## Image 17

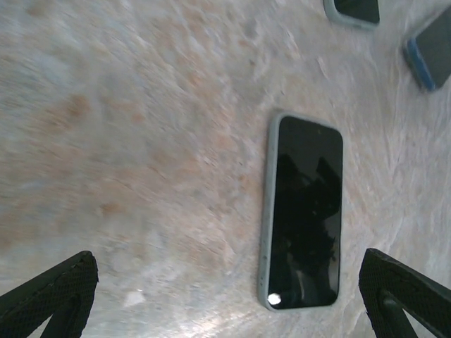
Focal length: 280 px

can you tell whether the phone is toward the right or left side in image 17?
Right.

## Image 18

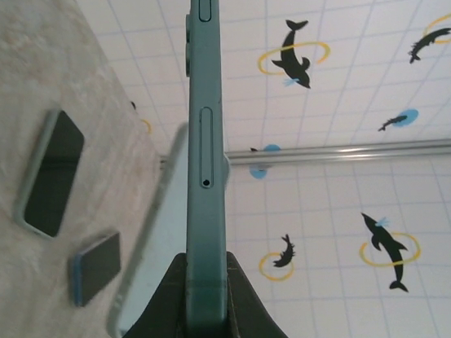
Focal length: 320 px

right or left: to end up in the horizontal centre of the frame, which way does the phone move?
Right.

